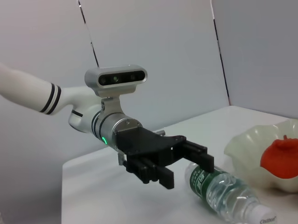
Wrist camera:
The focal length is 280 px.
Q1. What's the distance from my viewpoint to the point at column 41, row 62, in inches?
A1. 33.2 in

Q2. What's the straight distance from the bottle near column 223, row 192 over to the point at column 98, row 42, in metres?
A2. 0.627 m

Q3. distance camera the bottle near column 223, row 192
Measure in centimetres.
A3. 40.3 cm

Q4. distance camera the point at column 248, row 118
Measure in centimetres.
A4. 82.0 cm

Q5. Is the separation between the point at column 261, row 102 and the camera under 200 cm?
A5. yep

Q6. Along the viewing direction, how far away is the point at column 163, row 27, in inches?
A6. 35.5 in

